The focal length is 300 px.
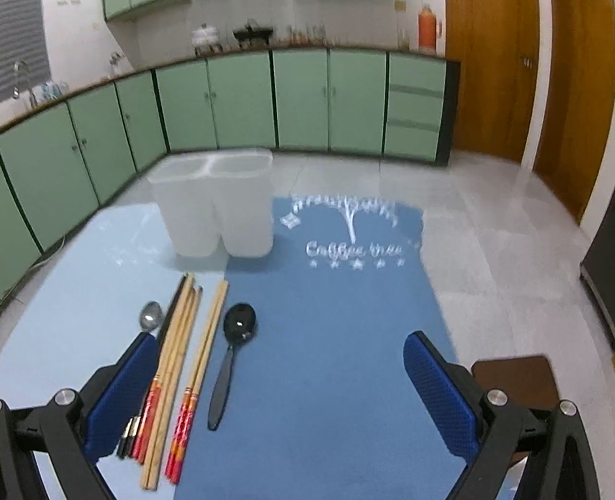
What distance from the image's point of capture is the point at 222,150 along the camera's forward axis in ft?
6.90

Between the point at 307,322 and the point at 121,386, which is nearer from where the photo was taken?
the point at 121,386

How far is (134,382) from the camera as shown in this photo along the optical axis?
81mm

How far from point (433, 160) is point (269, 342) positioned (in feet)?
6.38

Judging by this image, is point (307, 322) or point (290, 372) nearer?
point (290, 372)

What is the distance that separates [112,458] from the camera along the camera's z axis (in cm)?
17.2

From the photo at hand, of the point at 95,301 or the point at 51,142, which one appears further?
the point at 51,142

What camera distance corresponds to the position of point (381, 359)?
272 mm

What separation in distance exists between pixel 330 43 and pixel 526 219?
1.59 metres

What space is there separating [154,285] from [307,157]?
5.904 ft

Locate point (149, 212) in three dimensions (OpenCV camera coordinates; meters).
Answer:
(-0.287, -0.069, 0.484)

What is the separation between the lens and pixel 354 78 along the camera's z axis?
5.301 feet

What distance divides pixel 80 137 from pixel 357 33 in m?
2.05

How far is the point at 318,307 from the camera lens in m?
0.33

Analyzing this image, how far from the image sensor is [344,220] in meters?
0.45

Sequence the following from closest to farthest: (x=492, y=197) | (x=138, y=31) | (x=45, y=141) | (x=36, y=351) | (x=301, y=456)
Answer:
(x=301, y=456) < (x=36, y=351) < (x=45, y=141) < (x=492, y=197) < (x=138, y=31)

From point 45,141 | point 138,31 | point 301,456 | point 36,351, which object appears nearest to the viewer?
point 301,456

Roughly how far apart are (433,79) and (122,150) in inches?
81.06

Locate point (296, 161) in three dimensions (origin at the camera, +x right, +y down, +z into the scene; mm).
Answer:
(-71, -598, 1941)

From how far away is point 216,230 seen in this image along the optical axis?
0.39m

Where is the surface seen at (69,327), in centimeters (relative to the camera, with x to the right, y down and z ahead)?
(-30.3, 10.1, 28.2)

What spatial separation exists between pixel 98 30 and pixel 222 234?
2646 mm

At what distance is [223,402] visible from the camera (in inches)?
9.09
